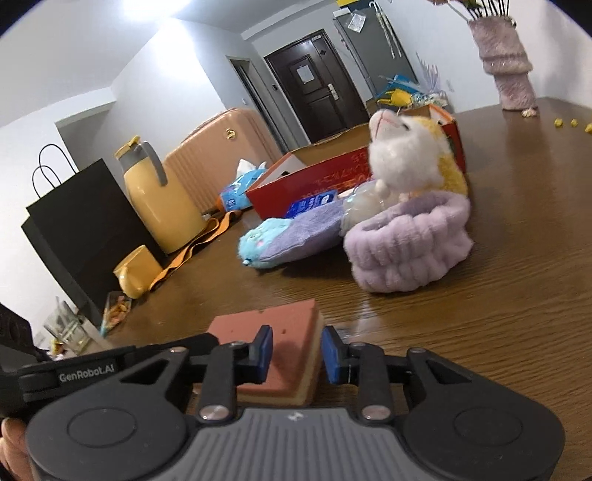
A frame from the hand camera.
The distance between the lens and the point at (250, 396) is 136 mm.
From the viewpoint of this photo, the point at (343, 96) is 3996 mm away.
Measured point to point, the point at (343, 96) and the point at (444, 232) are 4845 mm apart.
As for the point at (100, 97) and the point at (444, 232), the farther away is the point at (100, 97).
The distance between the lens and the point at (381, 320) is 188 mm.
